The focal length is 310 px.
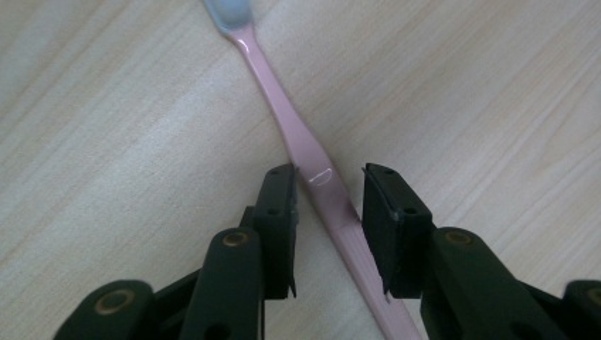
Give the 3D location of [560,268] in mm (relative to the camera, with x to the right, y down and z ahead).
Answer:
(114, 43, 134)

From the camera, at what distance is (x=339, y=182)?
11.4 centimetres

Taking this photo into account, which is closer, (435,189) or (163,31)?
(163,31)

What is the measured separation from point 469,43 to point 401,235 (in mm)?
89

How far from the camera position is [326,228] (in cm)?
11.6

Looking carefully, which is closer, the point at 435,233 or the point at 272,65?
the point at 435,233

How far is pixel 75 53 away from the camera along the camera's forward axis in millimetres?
98

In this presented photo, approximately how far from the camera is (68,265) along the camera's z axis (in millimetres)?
104

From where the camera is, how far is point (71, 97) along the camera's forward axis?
99mm

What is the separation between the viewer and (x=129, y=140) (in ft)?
0.34

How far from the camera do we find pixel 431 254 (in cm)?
6.9

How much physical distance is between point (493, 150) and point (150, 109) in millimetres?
131

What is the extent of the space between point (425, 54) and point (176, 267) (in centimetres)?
12.1

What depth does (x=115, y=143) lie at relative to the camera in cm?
10.3

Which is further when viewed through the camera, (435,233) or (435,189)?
(435,189)

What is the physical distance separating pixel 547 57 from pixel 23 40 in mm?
188

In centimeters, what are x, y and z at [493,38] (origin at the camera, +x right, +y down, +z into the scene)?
(7.5, -5.1, 11.9)
